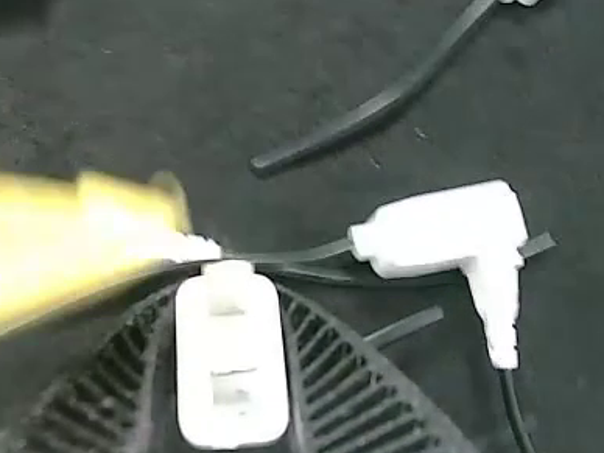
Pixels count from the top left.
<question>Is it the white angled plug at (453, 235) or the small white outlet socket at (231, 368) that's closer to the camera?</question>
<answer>the small white outlet socket</answer>
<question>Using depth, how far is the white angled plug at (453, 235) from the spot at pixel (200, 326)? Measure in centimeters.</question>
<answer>14.3 cm</answer>
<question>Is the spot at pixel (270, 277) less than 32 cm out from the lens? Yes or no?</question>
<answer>yes</answer>
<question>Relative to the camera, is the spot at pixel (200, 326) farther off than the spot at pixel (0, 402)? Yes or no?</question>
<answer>no</answer>
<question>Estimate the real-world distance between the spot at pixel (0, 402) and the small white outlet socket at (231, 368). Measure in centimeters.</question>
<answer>14.5 cm</answer>
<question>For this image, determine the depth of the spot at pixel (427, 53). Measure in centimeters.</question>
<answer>28.7 cm</answer>
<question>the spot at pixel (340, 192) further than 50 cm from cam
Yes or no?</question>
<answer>no</answer>
